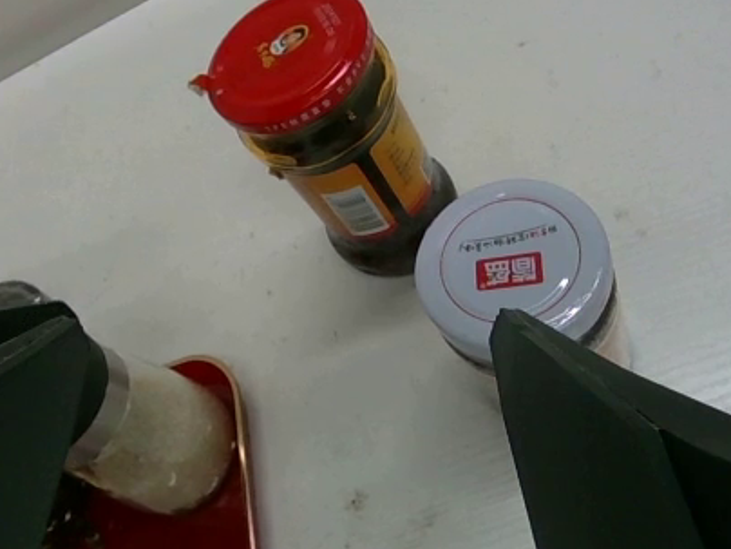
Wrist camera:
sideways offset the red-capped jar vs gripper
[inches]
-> Right by 0.1 inches
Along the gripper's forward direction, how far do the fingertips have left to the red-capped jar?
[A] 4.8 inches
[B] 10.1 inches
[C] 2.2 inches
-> [A]
